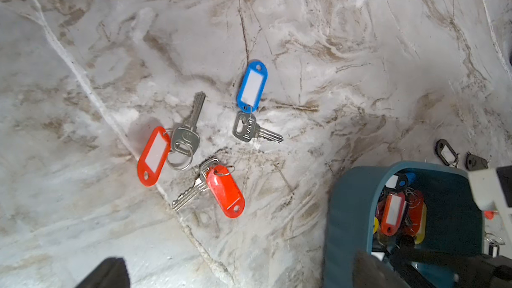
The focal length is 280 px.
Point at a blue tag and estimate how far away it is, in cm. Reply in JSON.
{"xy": [255, 76], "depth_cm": 26.4}
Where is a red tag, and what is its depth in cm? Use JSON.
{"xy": [157, 149], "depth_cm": 21.5}
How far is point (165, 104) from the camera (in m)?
0.23
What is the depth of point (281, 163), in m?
0.27
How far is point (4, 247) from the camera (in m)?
0.19
